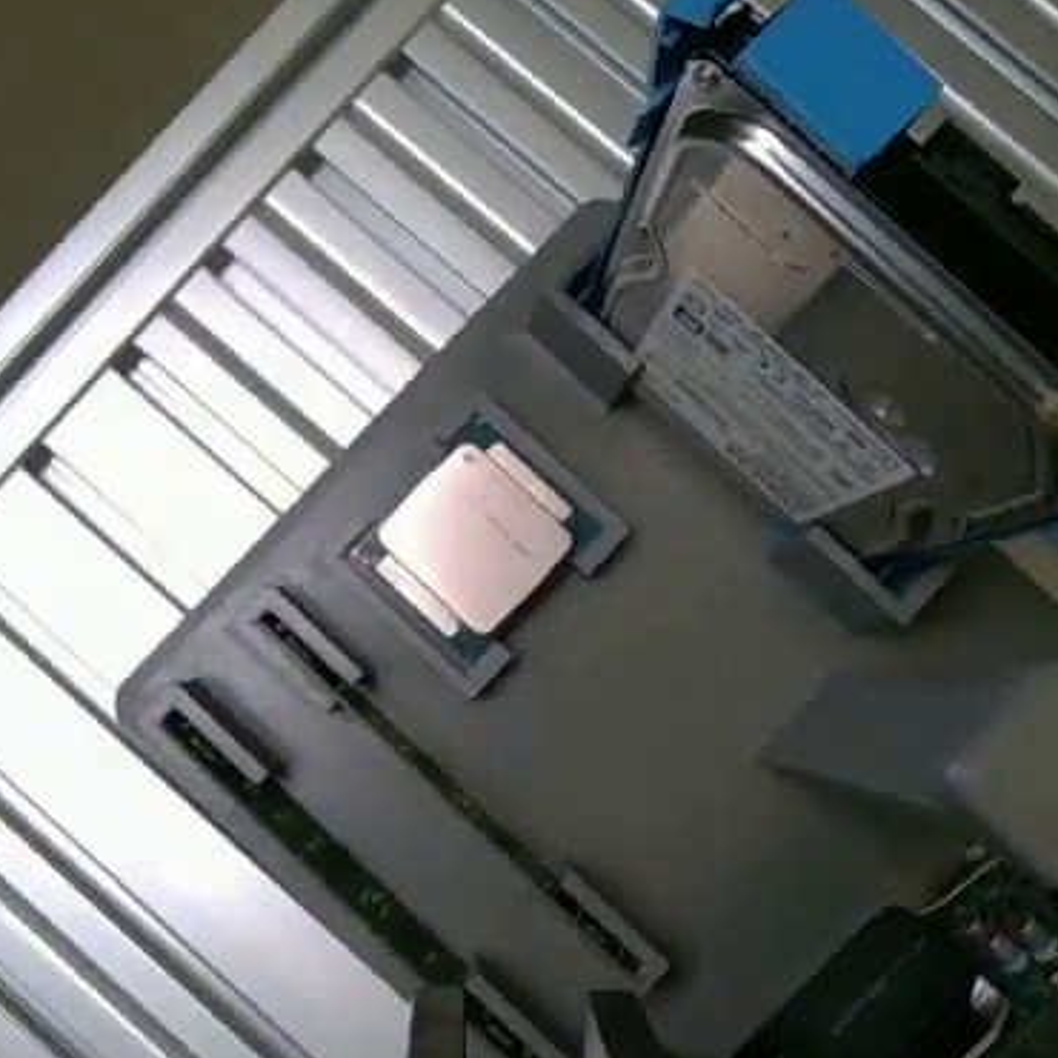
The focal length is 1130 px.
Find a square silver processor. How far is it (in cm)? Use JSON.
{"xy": [476, 541], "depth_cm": 30.6}
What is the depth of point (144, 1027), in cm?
31.9
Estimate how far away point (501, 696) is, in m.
0.315
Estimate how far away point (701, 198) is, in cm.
20.0
